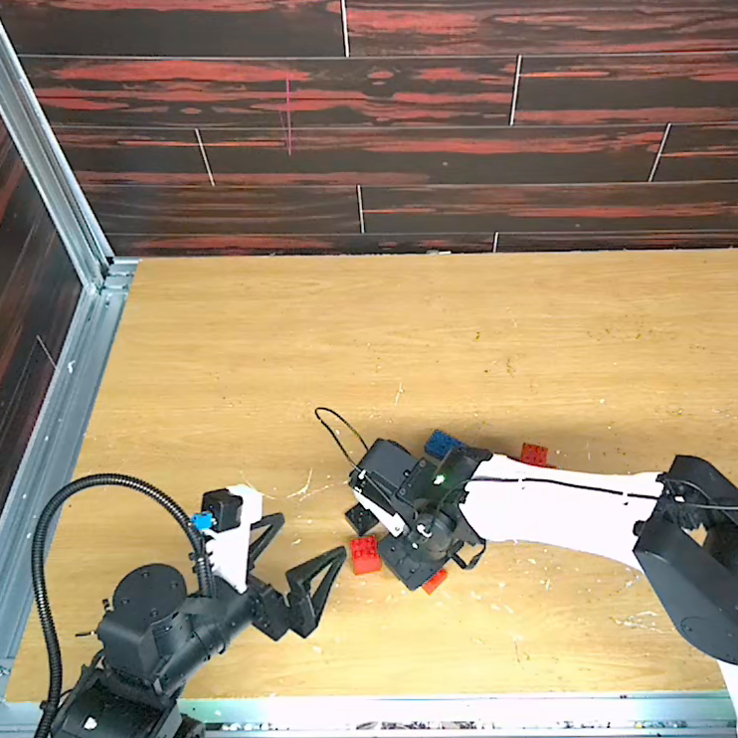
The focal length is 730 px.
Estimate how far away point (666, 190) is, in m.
1.151
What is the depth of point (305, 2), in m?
0.895
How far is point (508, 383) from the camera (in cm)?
107.9
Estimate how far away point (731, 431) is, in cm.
102.4
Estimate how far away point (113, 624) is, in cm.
56.9
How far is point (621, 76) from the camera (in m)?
0.975
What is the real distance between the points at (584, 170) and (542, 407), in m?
0.364
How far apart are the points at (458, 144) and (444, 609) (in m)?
0.639
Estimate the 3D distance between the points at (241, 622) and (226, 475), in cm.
33.8
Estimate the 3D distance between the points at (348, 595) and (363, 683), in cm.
9.9
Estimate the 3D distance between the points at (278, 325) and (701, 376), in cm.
64.8
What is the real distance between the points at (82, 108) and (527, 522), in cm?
83.8
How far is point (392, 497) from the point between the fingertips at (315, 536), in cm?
10.3
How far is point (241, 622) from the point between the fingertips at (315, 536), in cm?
12.0
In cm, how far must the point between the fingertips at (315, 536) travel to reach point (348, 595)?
15.9
